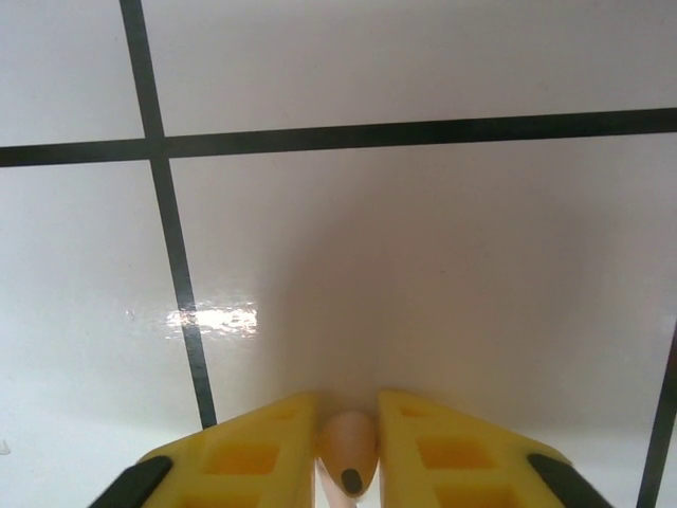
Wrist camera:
Could you estimate how far the spot at pixel [124, 223] is from the camera, in mm? 84
What depth would a depth sensor at the camera report for the spot at pixel [526, 261], in mm? 78
The spot at pixel [166, 144] from the spot at pixel [319, 349], distance, in mm? 51
Give me the range from the camera to the spot at pixel [330, 338]. [mm] 88
Give me the depth of the spot at pixel [166, 144]. [mm] 78
Less than 160 millimeters between the lens and the spot at pixel [319, 349]? True or false? true
